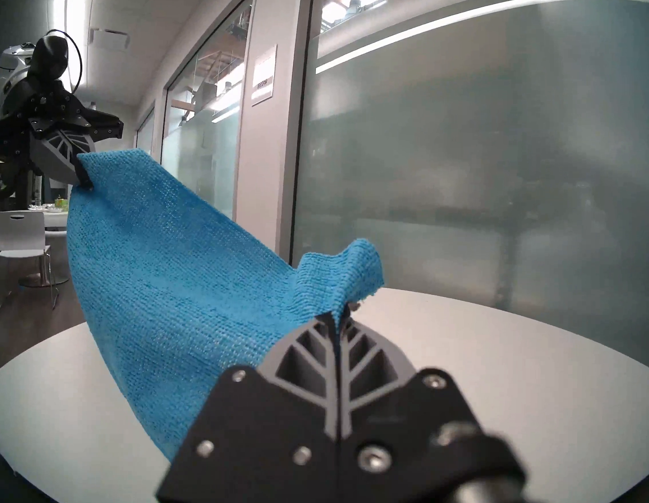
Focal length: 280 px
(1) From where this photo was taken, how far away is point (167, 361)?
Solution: The depth is 11.3 cm.
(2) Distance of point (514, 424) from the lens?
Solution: It's roughly 24.2 cm from the lens.
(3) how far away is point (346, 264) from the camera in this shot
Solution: I'd estimate 13.6 cm.
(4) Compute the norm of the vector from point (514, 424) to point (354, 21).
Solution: ~135.1 cm
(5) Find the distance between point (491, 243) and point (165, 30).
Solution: Around 417.2 cm.
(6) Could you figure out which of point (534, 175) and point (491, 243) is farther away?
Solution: It would be point (491, 243).
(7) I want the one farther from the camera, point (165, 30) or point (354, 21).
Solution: Point (165, 30) lies farther out.
